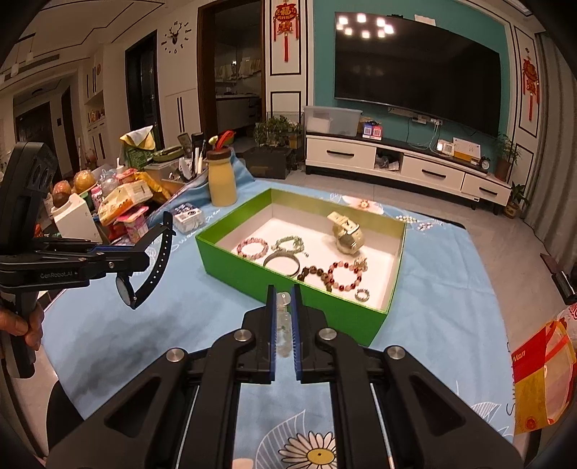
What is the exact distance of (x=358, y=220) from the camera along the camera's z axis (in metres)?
0.378

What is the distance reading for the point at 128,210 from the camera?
40.8 cm

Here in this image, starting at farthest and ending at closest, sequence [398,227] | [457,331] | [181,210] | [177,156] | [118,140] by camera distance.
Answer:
1. [118,140]
2. [177,156]
3. [181,210]
4. [398,227]
5. [457,331]

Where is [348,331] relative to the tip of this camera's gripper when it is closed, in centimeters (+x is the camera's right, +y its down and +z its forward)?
(7.2, 7.6, 10.4)

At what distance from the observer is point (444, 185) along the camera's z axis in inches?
59.28

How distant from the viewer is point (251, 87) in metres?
3.417

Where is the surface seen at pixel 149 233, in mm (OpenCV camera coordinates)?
(-134, -1, 189)

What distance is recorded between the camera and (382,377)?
0.056 m

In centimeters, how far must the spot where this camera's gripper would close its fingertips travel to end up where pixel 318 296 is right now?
10.6

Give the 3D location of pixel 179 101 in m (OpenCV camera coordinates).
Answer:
(-1.372, -1.738, 2.267)

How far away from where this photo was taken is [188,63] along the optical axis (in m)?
1.931

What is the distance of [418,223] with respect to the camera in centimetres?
47.0

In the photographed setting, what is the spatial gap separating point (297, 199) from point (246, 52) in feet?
13.943

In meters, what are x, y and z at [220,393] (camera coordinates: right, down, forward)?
(-0.017, 0.042, 0.046)

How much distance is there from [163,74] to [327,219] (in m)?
3.243

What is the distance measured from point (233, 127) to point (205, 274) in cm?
339.9

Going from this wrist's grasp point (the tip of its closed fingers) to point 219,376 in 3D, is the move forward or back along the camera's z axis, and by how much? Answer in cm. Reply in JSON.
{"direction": "back", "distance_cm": 7.7}

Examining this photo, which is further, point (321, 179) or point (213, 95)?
point (213, 95)

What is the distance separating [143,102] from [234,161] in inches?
149.60

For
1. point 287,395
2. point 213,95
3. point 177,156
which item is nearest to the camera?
point 287,395

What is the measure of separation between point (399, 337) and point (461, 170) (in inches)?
73.74

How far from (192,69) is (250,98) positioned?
148.5cm

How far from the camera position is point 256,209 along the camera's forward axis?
1.392ft

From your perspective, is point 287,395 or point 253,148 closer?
point 287,395

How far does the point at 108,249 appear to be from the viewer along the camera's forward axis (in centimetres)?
15.3

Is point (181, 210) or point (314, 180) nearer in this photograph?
point (181, 210)

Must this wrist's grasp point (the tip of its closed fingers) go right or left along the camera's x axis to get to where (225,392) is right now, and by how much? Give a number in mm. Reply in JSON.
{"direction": "left", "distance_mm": 17}
